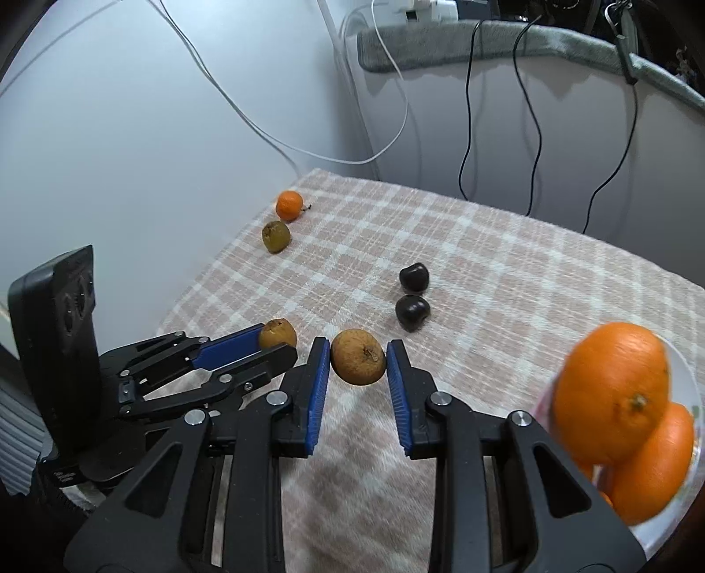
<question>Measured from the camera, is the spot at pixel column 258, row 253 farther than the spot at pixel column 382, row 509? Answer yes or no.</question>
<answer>yes</answer>
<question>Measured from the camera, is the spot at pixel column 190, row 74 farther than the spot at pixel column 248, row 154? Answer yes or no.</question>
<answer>no</answer>
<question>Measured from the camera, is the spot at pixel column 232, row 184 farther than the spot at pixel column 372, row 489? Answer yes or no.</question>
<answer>yes</answer>
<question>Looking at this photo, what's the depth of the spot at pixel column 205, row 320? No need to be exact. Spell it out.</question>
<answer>ten inches</answer>
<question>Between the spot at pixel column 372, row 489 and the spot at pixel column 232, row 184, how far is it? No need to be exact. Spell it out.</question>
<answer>fifteen inches</answer>
